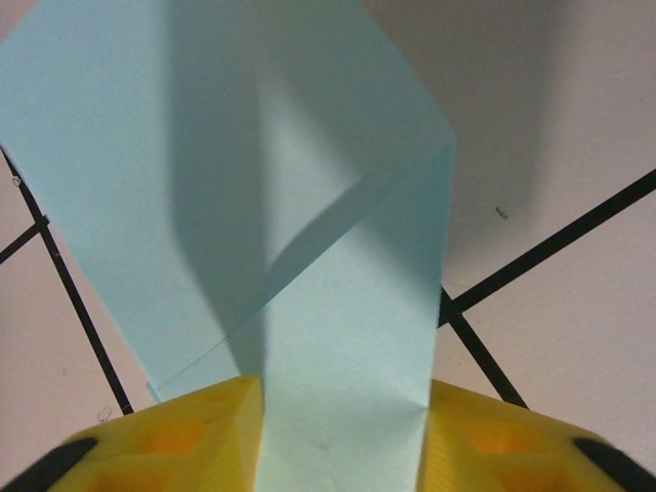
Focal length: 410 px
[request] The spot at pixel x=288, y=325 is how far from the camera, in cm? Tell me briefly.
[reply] Relative to the camera, the spot at pixel x=288, y=325 sits at a depth of 11.3 centimetres.
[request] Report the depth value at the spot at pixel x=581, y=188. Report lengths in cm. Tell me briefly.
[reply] From the viewpoint of this photo, the spot at pixel x=581, y=188 is 9.9 centimetres away.
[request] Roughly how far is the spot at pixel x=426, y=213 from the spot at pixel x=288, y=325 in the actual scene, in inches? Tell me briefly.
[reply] The spot at pixel x=426, y=213 and the spot at pixel x=288, y=325 are 1.9 inches apart.
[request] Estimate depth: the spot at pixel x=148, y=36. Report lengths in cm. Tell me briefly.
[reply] The camera sees the spot at pixel x=148, y=36 at a depth of 13.6 centimetres.
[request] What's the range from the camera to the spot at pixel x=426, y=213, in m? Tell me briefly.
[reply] The distance from the camera to the spot at pixel x=426, y=213 is 0.108 metres.
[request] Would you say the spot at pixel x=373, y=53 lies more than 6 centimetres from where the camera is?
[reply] yes
